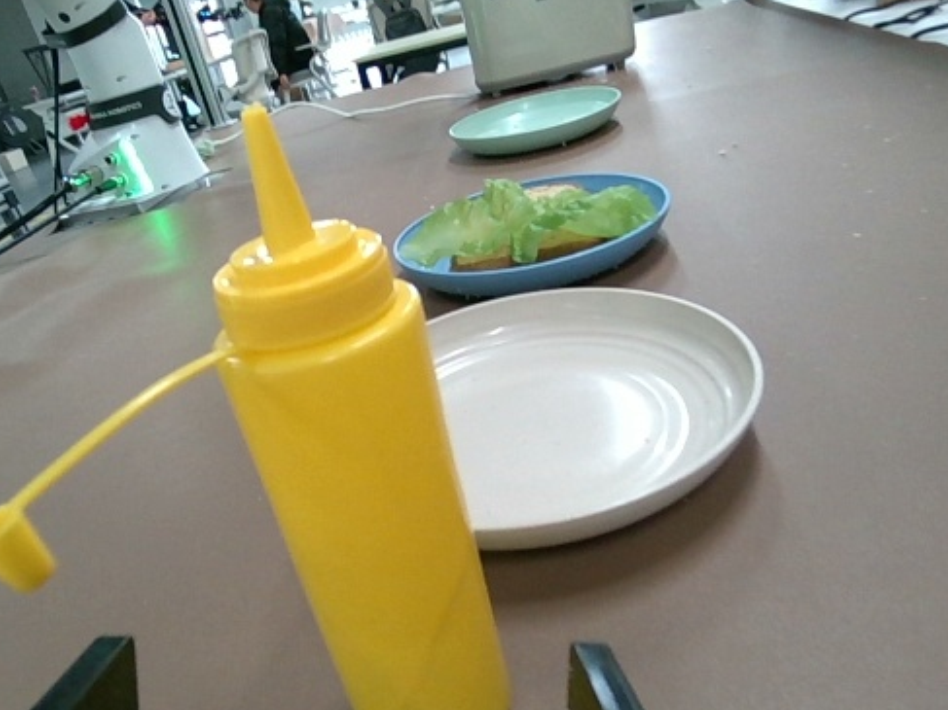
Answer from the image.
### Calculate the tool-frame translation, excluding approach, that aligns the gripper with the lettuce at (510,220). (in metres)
right: 0.083, up: 0.130

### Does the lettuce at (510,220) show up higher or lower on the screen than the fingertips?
Higher

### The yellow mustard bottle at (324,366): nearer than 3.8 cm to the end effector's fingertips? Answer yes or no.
No

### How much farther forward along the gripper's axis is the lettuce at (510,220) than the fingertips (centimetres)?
36.3

